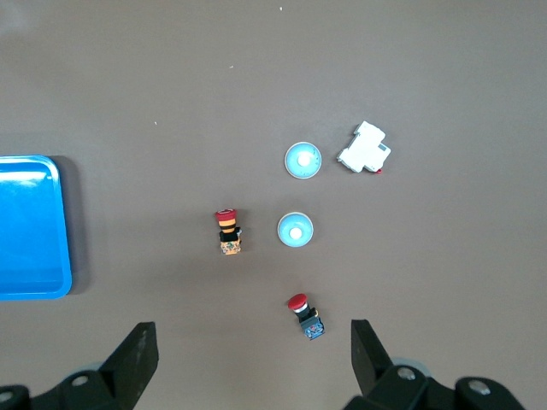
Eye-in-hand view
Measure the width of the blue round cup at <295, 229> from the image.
2.4 in
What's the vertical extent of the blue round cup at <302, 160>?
1.2 in
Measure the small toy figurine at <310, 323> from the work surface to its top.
1.3 in
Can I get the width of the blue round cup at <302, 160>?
2.4 in
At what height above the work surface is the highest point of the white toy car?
1.3 in
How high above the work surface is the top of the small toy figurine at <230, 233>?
1.2 in
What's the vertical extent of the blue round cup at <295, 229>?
1.6 in
